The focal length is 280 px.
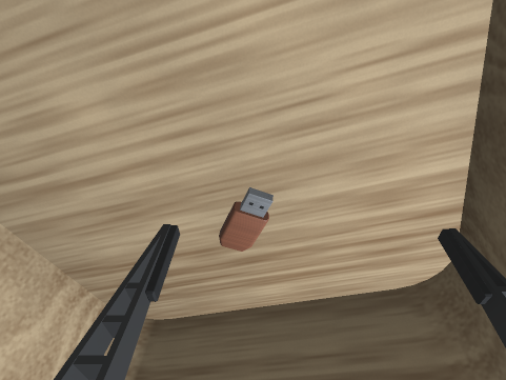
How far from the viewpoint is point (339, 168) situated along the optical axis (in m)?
0.120

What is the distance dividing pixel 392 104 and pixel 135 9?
9.3 centimetres

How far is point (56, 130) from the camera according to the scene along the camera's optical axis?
11.9cm

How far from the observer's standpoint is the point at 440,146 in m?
0.109

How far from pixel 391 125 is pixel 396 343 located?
129mm

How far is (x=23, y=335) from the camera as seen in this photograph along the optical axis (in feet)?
0.546

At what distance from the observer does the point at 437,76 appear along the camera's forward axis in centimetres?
9.0

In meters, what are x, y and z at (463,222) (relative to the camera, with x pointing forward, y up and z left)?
(0.134, -0.016, -0.106)

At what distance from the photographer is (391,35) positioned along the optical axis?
8.3 centimetres

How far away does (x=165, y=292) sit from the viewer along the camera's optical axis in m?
0.202

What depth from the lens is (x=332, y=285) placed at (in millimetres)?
183

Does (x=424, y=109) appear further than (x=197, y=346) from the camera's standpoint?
No

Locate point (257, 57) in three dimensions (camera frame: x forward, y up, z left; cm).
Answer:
(9.2, 4.5, -0.2)

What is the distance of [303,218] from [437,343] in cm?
10.2

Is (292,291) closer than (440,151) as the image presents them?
No

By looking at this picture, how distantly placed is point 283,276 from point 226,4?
0.492 ft

